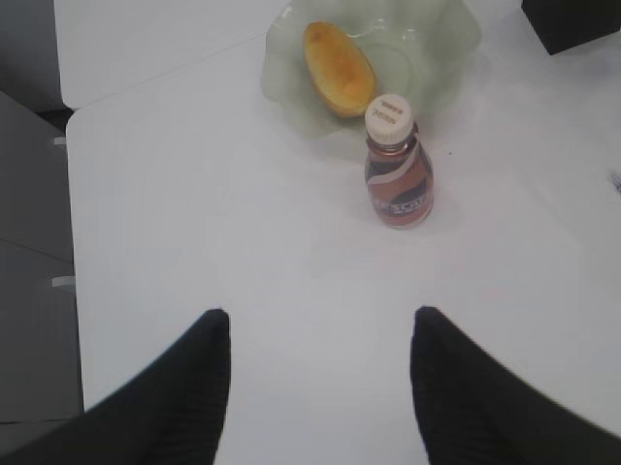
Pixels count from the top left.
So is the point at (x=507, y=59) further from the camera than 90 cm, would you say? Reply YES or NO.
NO
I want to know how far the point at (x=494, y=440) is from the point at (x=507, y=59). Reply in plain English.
The estimated distance from the point at (x=507, y=59) to the point at (x=494, y=440) is 50 cm.
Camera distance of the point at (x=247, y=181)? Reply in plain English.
In this image, the depth of the point at (x=247, y=181) is roughly 52 cm.
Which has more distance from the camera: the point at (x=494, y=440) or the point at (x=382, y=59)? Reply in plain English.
Comparing the point at (x=382, y=59) with the point at (x=494, y=440), the object at greater depth is the point at (x=382, y=59).
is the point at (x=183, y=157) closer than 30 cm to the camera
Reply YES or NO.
NO
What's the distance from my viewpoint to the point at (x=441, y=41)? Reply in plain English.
The depth of the point at (x=441, y=41) is 49 cm.
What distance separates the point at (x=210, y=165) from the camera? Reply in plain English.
In camera coordinates, the point at (x=210, y=165) has a depth of 54 cm.
